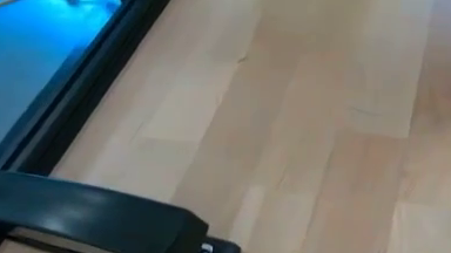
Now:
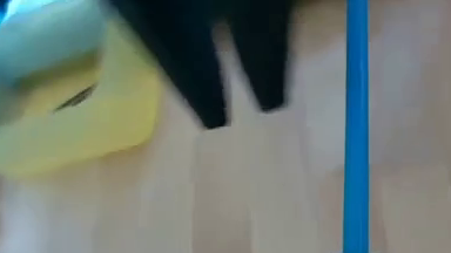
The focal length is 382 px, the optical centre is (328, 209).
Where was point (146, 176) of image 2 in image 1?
out of view
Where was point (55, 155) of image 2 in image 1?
out of view
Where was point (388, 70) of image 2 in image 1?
out of view
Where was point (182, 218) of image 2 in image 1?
[418, 27]
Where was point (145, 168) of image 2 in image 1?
out of view
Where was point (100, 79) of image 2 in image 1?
out of view
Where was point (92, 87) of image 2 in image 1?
out of view
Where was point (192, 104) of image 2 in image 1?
moved
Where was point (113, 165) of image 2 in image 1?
out of view
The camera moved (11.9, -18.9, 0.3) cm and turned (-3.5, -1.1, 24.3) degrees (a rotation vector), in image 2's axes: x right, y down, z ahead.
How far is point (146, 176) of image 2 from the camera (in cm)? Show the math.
Match in image 1: out of view, so can't triangulate
Estimated depth ≈ 31.6 cm
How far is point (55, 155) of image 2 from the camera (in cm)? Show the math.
Match in image 1: out of view, so can't triangulate
Estimated depth ≈ 32.9 cm
